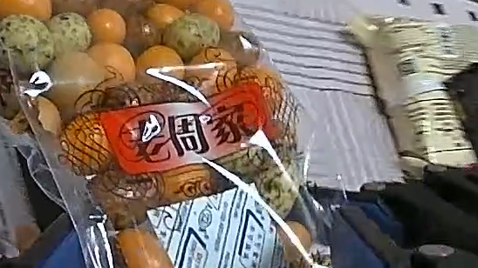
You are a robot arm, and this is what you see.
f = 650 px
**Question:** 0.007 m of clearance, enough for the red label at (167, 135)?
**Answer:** no

